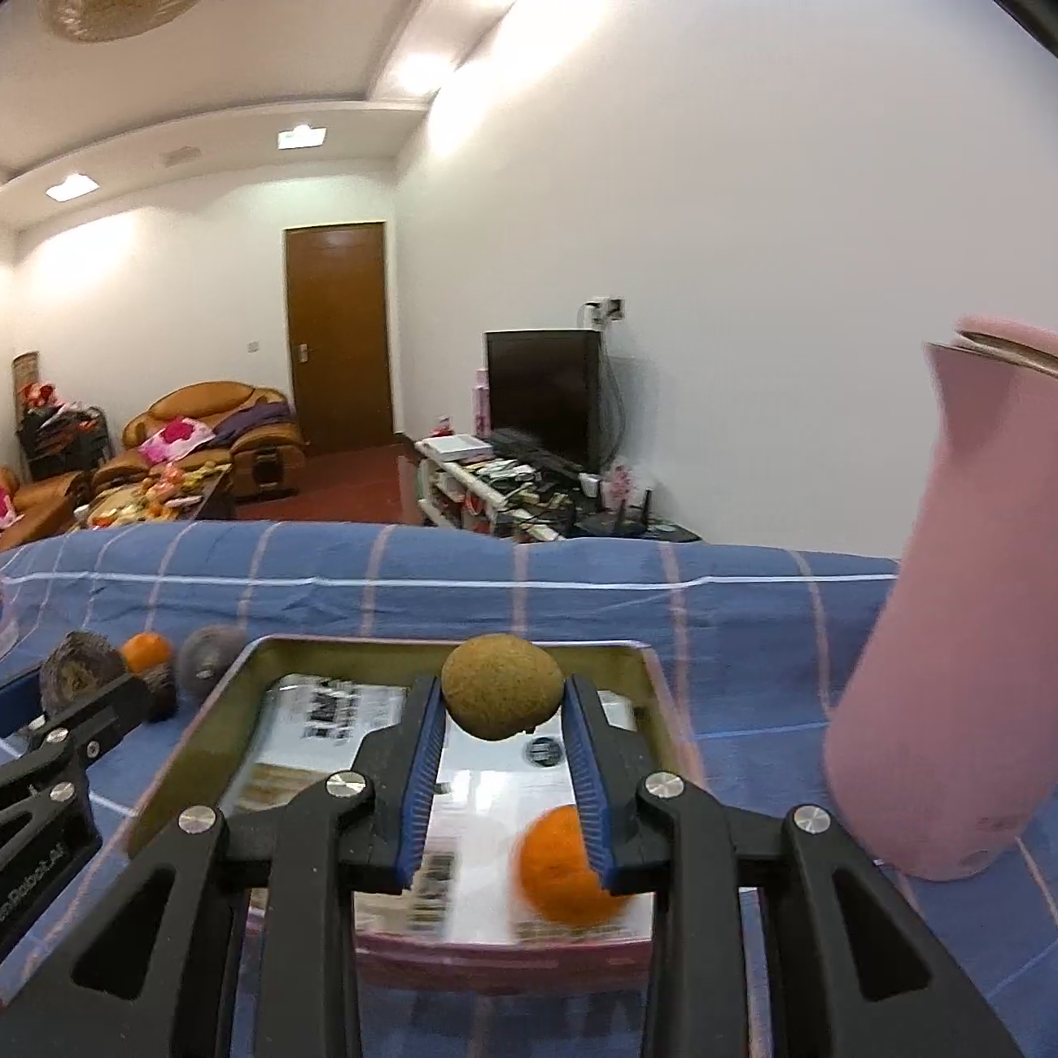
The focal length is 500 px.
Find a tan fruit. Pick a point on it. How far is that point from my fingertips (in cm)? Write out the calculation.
Where the fingertips would meet: at (501, 698), depth ~ 12.9 cm
Tan fruit: at (502, 686), depth ~ 10.8 cm
Forward = object depth - fingertip depth = 10.8 - 12.9 = -2.1 cm
Right of the fingertips ~ 0.0 cm
Down from the fingertips ~ -0.9 cm
Total distance = sqrt(forward**2 + right**2 + down**2) = sqrt((-2.1)**2 + 0.0**2 + (-0.9)**2) = 2.3 cm
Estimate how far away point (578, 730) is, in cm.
9.7
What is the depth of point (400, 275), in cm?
366.0
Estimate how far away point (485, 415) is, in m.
2.205
